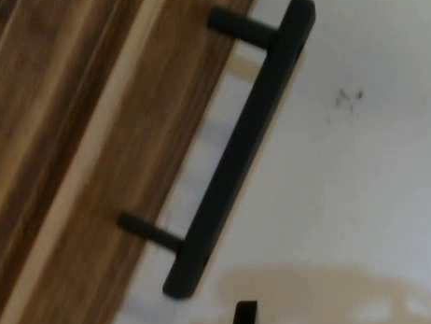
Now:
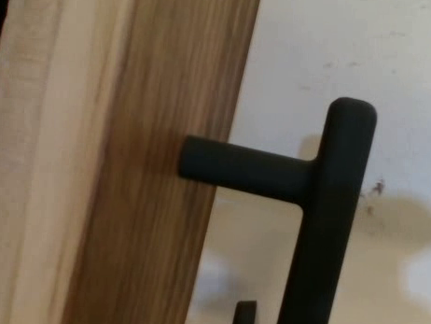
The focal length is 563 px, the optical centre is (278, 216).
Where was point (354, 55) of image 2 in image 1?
[359, 14]
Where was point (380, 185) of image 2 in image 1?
[360, 93]
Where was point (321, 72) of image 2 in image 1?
[337, 21]
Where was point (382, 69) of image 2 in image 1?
[375, 24]
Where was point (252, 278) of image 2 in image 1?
[271, 140]
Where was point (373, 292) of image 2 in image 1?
[345, 158]
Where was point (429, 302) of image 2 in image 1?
[377, 168]
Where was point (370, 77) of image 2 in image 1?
[367, 28]
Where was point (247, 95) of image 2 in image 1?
hidden
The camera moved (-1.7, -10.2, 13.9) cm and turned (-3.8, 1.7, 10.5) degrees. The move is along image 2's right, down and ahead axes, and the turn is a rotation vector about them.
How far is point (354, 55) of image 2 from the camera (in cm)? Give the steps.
Match in image 1: (359, 14)
Lens distortion: small
Corrected for the turn = (359, 14) rotated by (3.8, -1.7, -10.5) degrees = (302, -39)
Shift in y = -39 − 55 = -94 px
Pixels from centre = -39 − 216 = -255 px
Depth = (focal length × move down − pixels from centre × move ahead) ÷ shift = (563 × (-10.2) − (-255) × 13.9) ÷ (-94) = (-5742.6 − (-3544.5)) ÷ (-94) = -2198.1 ÷ (-94) = 23.4 cm
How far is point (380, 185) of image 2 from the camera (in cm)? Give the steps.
Match in image 1: (360, 93)
Lens distortion: small
Corrected for the turn = (360, 93) rotated by (3.8, -1.7, -10.5) degrees = (317, 42)
Shift in y = 42 − 185 = -143 px
Pixels from centre = 42 − 216 = -174 px
Depth = (focal length × move down − pixels from centre × move ahead) ÷ shift = (563 × (-10.2) − (-174) × 13.9) ÷ (-143) = (-5742.6 − (-2418.6)) ÷ (-143) = -3324 ÷ (-143) = 23.2 cm
